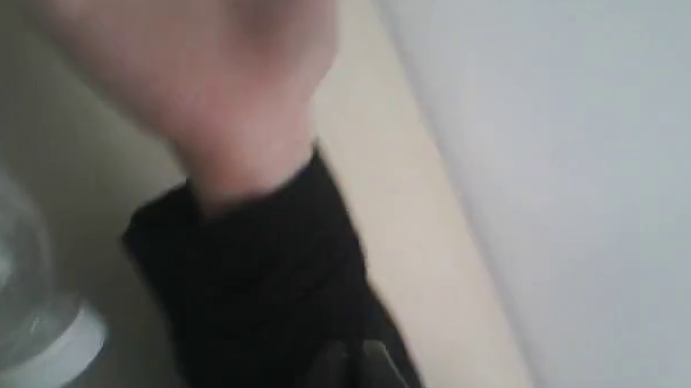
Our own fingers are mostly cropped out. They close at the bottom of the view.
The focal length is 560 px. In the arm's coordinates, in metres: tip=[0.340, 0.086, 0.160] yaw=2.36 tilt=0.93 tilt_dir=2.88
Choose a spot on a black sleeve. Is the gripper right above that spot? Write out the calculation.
Black sleeve: at (259, 295)
Where the gripper would land: (6, 312)
Offset right in the image: about 0.050 m
Offset up in the image: about 0.011 m
Image right, in the arm's axes = (cos(yaw), sin(yaw)) = (cos(2.36), sin(2.36)) = (-0.710, 0.704)
Image up, in the arm's axes = (-sin(yaw), cos(yaw)) = (-0.704, -0.710)
Move = offset right * image right + offset up * image up = 0.050 * (-0.710, 0.704) + 0.011 * (-0.704, -0.710) = (-0.043, 0.027) m
Target = tip + move = (0.340, 0.086) + (-0.043, 0.027) = (0.297, 0.113) m
Distance to move = sqrt((-0.043)^2 + 0.027^2) = 0.051 m
Lined up (within 0.02 m)? 0.051 >= 0.02, so no
